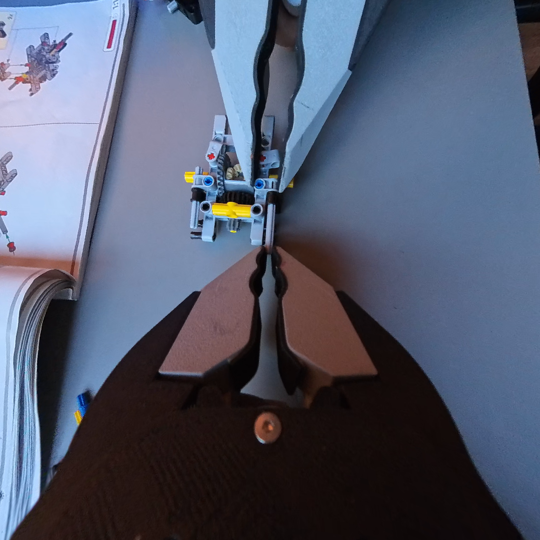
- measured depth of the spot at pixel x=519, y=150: 0.152 metres
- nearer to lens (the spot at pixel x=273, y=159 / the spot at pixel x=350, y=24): the spot at pixel x=350, y=24
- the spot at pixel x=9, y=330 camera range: 0.127 metres
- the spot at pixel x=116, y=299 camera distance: 0.158 metres
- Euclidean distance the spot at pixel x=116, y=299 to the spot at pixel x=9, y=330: 0.051 metres
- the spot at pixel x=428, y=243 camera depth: 0.146 metres
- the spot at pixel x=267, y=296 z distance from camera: 0.149 metres
